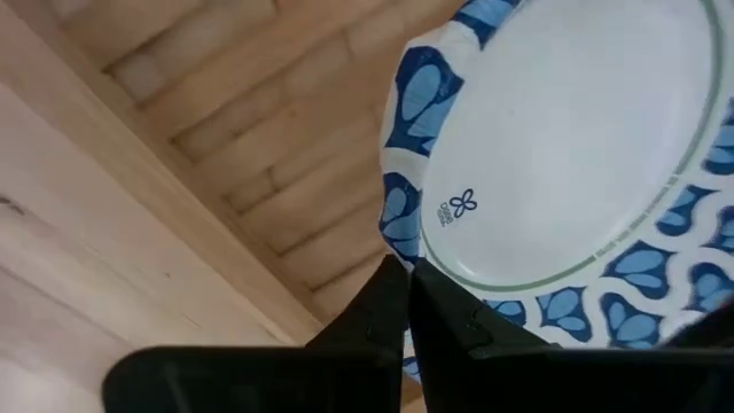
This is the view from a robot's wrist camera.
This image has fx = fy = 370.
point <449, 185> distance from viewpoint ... 129 millimetres
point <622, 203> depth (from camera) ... 154 millimetres
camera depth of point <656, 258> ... 157 millimetres
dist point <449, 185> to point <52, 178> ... 133 millimetres
